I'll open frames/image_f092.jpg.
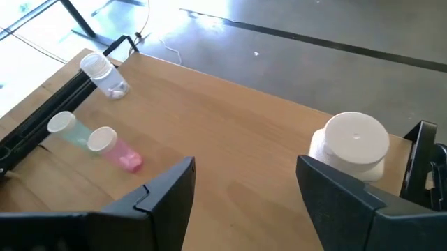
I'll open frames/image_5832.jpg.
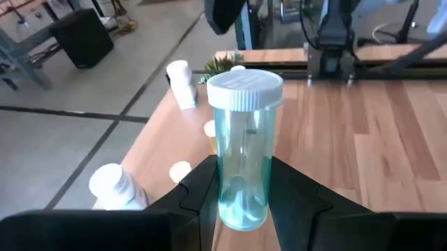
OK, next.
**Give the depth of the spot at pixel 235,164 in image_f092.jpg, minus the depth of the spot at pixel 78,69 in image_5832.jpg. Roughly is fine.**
-115 inches

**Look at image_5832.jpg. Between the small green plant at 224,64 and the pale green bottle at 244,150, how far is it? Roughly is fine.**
23 inches

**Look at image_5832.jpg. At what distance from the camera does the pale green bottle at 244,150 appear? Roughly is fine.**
3 inches

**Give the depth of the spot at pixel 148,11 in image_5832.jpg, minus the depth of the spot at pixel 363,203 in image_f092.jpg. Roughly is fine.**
174 inches

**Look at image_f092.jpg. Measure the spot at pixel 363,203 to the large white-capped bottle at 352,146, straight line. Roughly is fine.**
4 inches

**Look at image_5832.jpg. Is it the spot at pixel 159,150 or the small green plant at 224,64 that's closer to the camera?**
the spot at pixel 159,150

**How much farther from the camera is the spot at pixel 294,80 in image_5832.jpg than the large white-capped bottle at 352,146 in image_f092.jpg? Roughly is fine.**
21 inches

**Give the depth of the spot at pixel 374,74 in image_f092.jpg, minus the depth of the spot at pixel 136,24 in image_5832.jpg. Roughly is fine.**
-99 inches

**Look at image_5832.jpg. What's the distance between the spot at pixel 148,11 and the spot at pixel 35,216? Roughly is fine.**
206 inches

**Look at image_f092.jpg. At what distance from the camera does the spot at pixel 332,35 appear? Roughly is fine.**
67 inches

